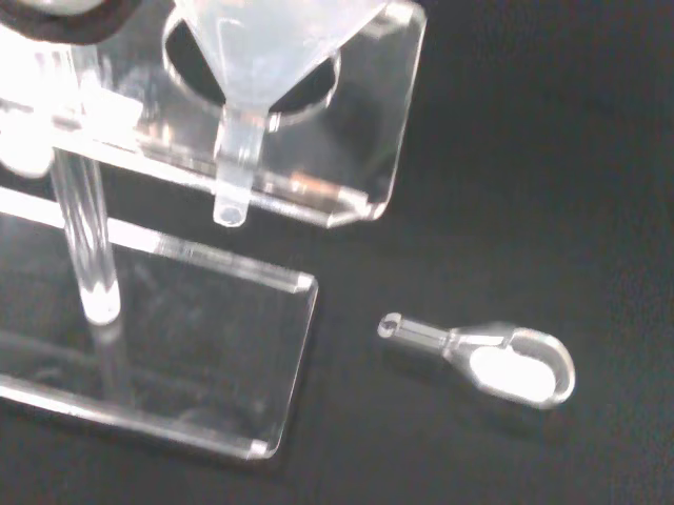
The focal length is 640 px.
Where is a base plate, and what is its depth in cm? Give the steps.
Pixel: (195, 365)
Edges: (111, 424), (162, 234)
Span in pixels = √((162 - 111)² + (424 - 234)²) = 197 px
Physical span ≈ 10.1 cm
Distance from the camera = focal length × physical span / span in pixels = 640 × 10.1 / 197 = 32.8 cm
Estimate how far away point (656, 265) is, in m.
0.413
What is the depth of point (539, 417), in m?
0.341
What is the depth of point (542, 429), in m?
0.337
